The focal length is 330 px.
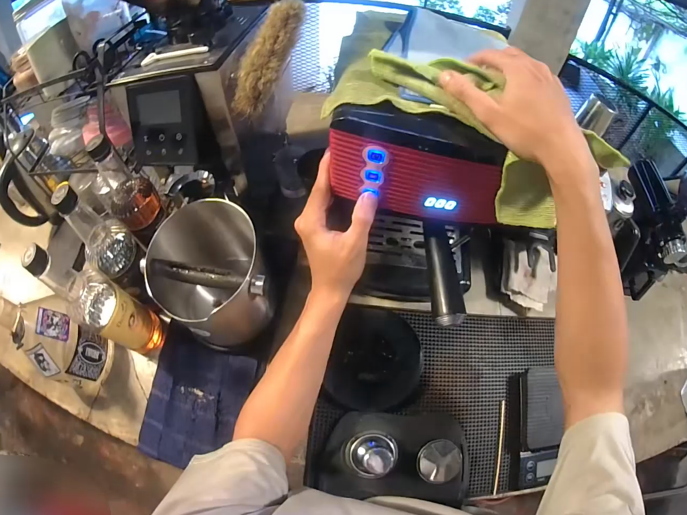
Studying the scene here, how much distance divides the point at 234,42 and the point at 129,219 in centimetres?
26.0

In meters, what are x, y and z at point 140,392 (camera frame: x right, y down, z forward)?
(-0.323, 0.212, 0.411)

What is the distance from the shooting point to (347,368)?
455mm

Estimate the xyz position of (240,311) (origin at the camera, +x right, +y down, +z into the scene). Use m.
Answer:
(-0.126, 0.066, 0.381)

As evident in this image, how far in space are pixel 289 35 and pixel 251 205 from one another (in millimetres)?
301

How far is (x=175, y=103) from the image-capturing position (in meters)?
0.294

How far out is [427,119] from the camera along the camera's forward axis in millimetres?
251

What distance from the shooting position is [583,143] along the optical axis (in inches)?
7.70

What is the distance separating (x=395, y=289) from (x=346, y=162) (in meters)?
0.273

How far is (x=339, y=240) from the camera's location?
323mm

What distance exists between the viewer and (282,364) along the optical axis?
34.7 centimetres

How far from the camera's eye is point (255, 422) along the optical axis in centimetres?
33.8

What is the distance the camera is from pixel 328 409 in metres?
0.418

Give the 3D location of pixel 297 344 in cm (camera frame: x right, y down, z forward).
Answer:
(-5.0, 9.5, 34.5)

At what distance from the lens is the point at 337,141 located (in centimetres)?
27.2
